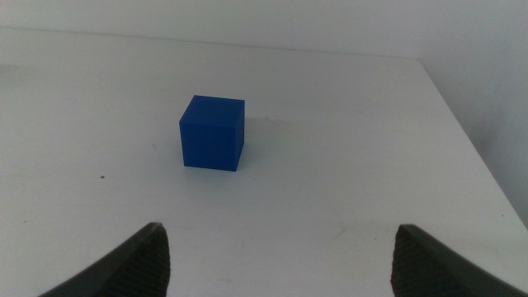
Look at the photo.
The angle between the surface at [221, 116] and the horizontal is 2°.
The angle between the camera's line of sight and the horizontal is 37°.
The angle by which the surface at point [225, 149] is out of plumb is 3°.
